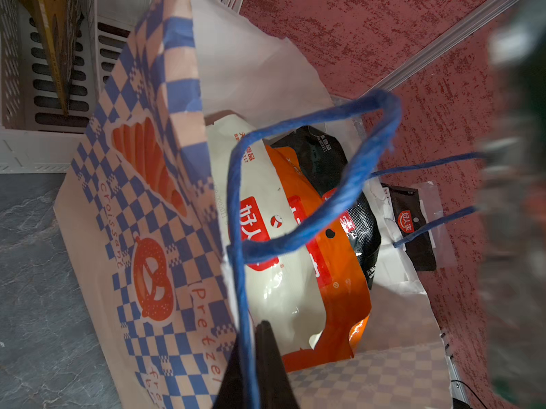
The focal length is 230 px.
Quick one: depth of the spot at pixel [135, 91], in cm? roughly 9.5 cm
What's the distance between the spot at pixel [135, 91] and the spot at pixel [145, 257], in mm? roughly 82 mm
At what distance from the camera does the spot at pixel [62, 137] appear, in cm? roughly 21.5 cm
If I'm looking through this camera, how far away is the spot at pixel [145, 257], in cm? roughly 12.6 cm
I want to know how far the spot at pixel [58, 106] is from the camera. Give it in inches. roughly 11.3 in
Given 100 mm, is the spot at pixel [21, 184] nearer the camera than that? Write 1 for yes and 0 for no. 0
